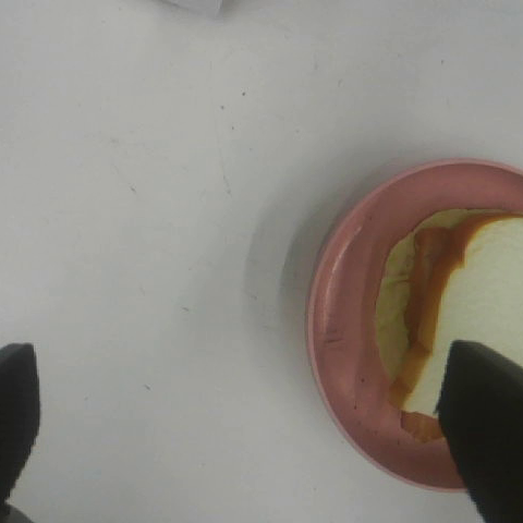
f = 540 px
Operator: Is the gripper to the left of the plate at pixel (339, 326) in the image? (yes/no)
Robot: yes
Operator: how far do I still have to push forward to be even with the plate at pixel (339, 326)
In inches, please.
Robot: 8.2 in
